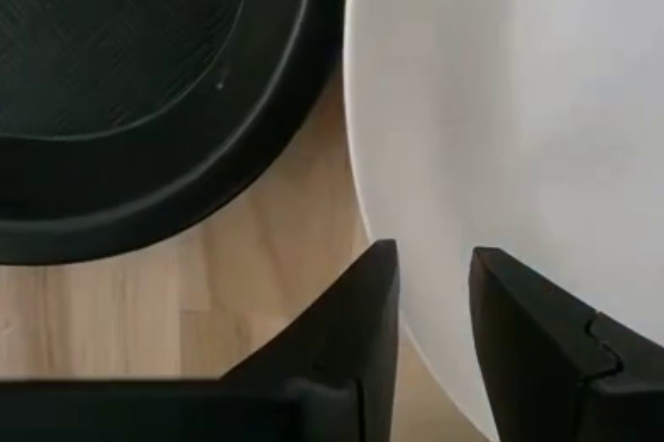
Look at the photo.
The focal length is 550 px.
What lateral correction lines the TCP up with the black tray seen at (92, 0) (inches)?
Probably 3.0 inches to the left.
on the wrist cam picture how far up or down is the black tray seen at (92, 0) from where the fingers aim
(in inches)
Around 1.9 inches up, I think.
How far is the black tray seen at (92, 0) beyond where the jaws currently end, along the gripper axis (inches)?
1.2 inches ahead.
